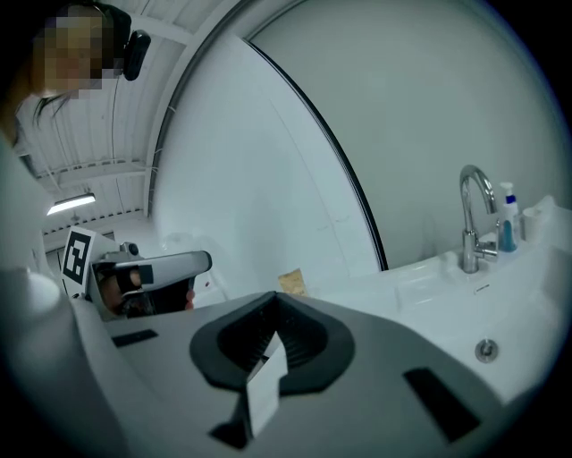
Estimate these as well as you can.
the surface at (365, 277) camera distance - 0.371 m
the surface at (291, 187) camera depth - 0.454 m
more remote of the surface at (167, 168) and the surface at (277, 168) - the surface at (167, 168)
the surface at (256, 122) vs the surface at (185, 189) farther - the surface at (185, 189)
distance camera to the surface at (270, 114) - 0.429 m
